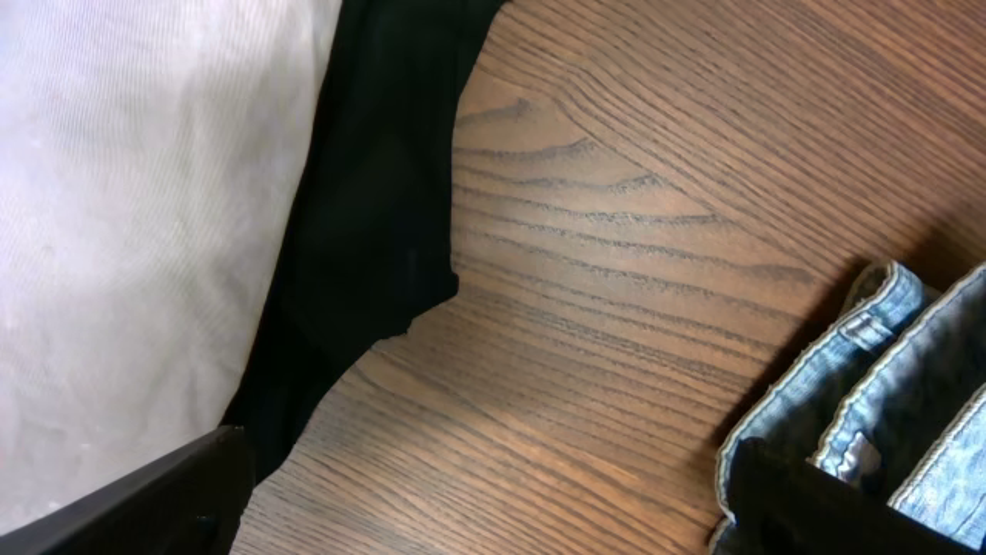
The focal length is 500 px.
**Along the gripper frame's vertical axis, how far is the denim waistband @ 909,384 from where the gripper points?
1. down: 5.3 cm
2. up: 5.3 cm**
1. down: 5.3 cm

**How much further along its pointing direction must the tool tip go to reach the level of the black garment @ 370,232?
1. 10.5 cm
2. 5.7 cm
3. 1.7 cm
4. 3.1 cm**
1. 10.5 cm

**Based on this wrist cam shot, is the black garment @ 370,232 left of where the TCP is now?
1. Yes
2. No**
1. Yes

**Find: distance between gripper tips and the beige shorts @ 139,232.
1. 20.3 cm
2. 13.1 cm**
2. 13.1 cm

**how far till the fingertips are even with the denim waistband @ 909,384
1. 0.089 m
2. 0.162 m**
1. 0.089 m

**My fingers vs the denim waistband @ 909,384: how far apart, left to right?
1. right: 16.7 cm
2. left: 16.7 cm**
1. right: 16.7 cm

